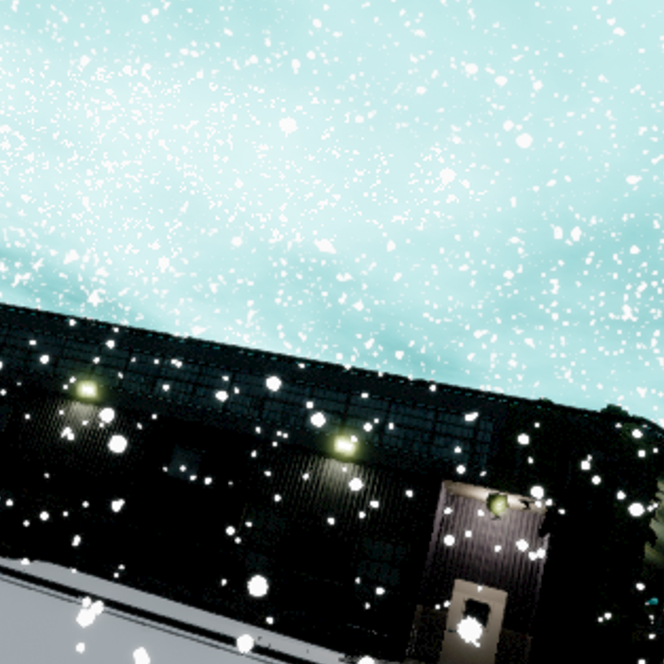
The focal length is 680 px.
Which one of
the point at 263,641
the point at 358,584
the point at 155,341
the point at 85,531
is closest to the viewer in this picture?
the point at 263,641

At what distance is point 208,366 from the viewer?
22010 mm

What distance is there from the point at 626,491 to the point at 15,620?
47.9ft

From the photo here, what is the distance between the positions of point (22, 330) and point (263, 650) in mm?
15256

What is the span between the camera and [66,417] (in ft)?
72.9

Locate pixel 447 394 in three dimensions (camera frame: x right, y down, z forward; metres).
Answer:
(3.38, 1.93, 19.83)

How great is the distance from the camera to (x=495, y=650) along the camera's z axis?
18.8 meters

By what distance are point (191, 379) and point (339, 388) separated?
5.00 m

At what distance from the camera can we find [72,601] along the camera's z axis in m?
15.2

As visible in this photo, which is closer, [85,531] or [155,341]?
[85,531]

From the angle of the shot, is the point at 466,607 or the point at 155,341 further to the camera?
the point at 155,341

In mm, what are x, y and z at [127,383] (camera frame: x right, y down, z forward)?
(-6809, 1838, 22405)

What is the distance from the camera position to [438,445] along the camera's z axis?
19436 millimetres

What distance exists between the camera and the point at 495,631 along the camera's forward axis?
1900 cm

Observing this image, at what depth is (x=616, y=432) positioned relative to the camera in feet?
60.3

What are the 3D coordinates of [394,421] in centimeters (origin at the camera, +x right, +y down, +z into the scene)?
(185, 277, 1999)

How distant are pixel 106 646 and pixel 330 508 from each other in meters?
8.81

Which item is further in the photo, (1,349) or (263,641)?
(1,349)

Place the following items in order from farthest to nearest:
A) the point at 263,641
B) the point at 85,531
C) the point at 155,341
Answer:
the point at 155,341 > the point at 85,531 > the point at 263,641

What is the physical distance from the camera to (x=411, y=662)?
1774cm

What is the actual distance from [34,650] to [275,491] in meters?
10.6

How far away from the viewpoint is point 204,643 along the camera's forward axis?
14459 mm

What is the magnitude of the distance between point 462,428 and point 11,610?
1238 centimetres
